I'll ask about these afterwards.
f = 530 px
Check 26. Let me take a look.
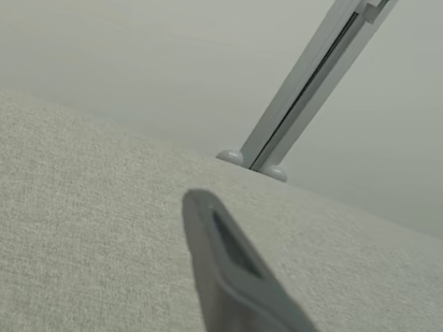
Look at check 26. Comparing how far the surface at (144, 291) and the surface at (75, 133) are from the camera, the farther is the surface at (75, 133).
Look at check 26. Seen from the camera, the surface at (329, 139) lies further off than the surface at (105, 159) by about 456 mm.
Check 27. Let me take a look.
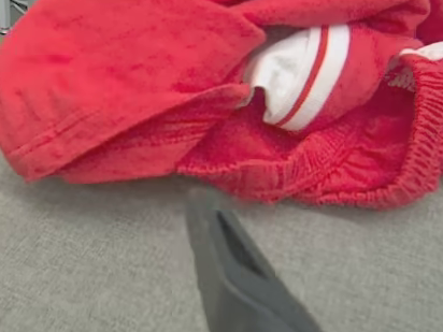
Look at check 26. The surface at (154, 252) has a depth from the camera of 294 mm.
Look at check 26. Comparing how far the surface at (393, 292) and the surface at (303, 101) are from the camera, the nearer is the surface at (393, 292).
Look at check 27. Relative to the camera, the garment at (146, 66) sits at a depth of 217 mm.
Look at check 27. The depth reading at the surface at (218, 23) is 218 mm.
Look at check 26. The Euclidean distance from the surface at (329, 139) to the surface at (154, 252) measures 554 mm.
